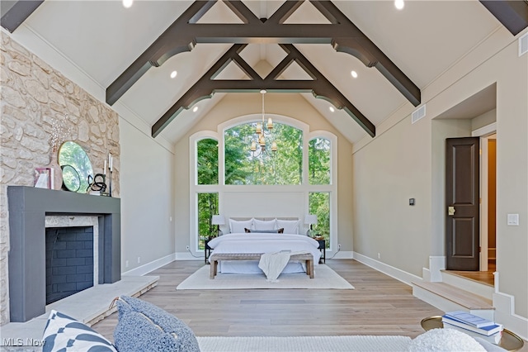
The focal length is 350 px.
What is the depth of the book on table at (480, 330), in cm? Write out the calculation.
Opposite edges: (442, 321), (502, 331)
Physical size: about 31.7 cm
Apparent size = sqrt((502 - 442)^2 + (331 - 321)^2) = 61 px
Depth = focal length * physical size / apparent size = 350 * 31.7 / 61 = 181.9 cm
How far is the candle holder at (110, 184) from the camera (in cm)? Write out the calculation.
Opposite edges: (110, 169), (110, 196)
Physical size: about 36.9 cm
Apparent size = 196 - 169 = 27 px
Depth = focal length * physical size / apparent size = 350 * 36.9 / 27 = 478.3 cm
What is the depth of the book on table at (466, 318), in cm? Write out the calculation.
Opposite edges: (444, 315), (493, 323)
Physical size: about 27.5 cm
Apparent size = sqrt((493 - 444)^2 + (323 - 315)^2) = 50 px
Depth = focal length * physical size / apparent size = 350 * 27.5 / 50 = 192.5 cm
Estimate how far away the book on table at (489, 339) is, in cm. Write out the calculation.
Opposite edges: (443, 327), (501, 335)
Physical size: about 30.5 cm
Apparent size = sqrt((501 - 443)^2 + (335 - 327)^2) = 59 px
Depth = focal length * physical size / apparent size = 350 * 30.5 / 59 = 180.9 cm
